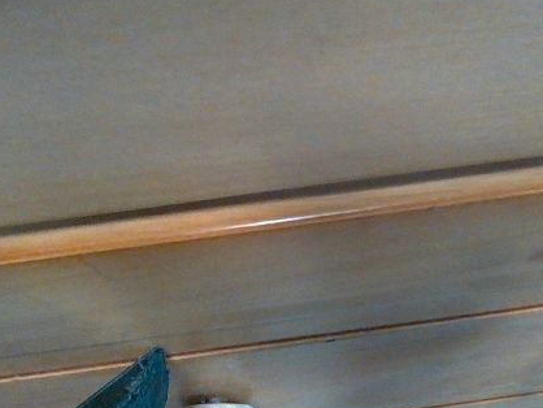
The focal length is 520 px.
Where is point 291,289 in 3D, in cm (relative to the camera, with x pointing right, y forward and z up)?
(0.3, 7.7, -1.3)

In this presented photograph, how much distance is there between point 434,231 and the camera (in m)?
0.066

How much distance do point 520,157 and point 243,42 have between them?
35mm

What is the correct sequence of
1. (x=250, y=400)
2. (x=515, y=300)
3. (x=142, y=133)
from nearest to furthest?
(x=142, y=133) → (x=515, y=300) → (x=250, y=400)

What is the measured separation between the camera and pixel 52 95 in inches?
2.15

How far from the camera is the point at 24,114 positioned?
0.184ft

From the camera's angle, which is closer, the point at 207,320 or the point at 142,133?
the point at 142,133

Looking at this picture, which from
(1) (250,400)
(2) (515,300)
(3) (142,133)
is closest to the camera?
(3) (142,133)

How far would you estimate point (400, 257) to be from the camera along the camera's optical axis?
0.070m

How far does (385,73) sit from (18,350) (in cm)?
7.8

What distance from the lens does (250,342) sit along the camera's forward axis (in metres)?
0.096

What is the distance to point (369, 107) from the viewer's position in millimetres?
56

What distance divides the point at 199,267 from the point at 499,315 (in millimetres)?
57

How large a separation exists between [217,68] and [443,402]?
124 mm

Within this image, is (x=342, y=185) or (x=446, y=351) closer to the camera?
(x=342, y=185)

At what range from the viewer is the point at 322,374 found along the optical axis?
0.367 ft

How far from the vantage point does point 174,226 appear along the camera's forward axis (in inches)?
2.60

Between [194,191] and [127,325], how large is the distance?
0.121 feet

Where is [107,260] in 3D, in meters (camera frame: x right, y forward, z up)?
(-0.022, 0.071, -0.008)

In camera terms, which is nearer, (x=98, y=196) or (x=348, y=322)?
(x=98, y=196)

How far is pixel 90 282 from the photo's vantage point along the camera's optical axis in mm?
75

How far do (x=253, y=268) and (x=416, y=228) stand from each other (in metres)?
0.023

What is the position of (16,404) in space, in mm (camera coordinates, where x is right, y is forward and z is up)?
(-55, 113, -43)
